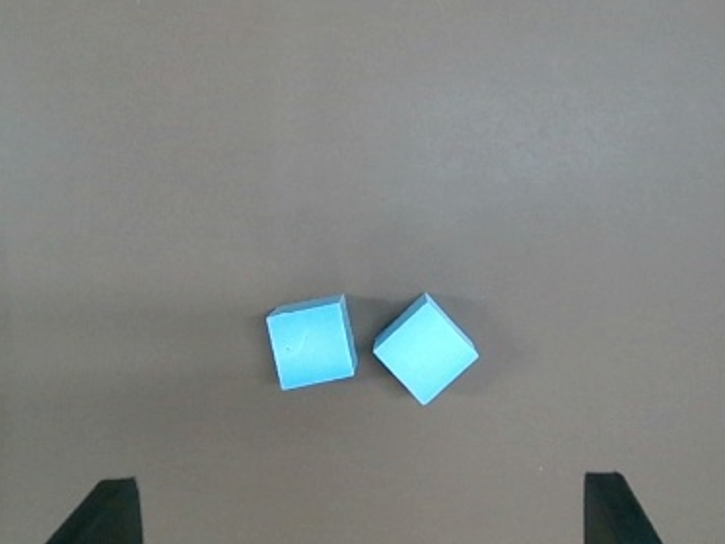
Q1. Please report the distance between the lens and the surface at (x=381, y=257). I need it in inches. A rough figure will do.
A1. Around 26 in

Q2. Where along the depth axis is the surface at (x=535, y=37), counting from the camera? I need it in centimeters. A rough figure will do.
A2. Around 62 cm

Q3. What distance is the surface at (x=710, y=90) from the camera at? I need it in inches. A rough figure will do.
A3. Around 24 in

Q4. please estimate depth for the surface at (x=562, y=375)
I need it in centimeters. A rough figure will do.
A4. Around 65 cm

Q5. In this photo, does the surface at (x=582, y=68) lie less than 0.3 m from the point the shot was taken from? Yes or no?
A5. No

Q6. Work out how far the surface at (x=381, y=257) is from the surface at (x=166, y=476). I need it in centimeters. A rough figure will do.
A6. Around 27 cm

